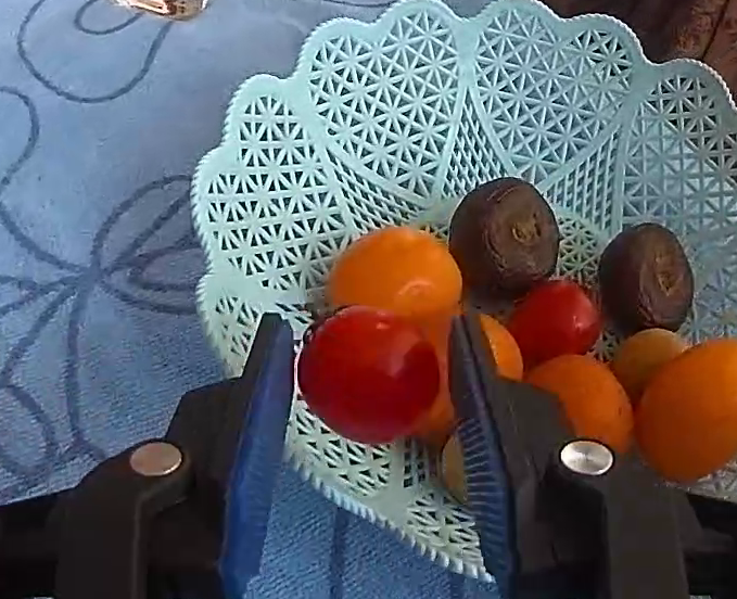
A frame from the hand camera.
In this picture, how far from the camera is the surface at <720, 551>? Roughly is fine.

70 millimeters

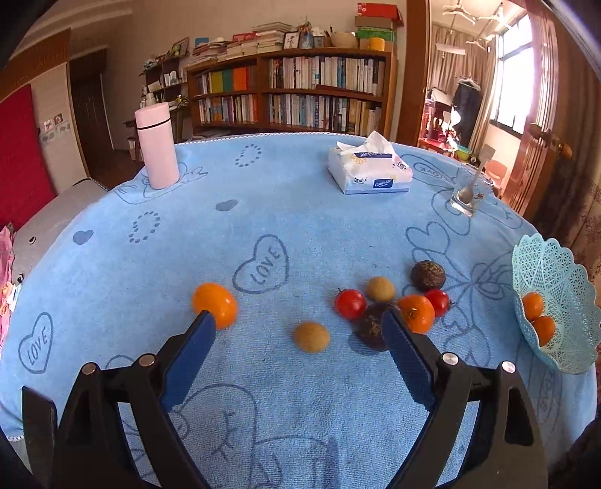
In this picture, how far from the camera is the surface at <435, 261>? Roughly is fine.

245 millimeters

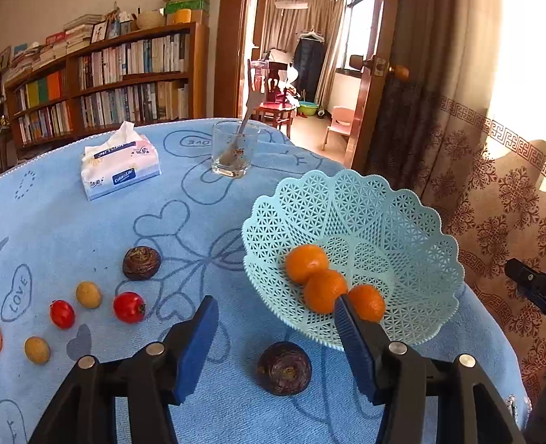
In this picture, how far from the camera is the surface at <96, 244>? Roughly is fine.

238 millimeters

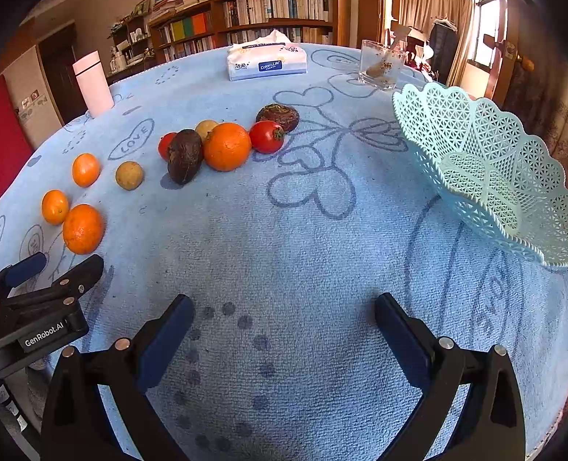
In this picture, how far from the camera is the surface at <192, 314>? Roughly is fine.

103 millimeters

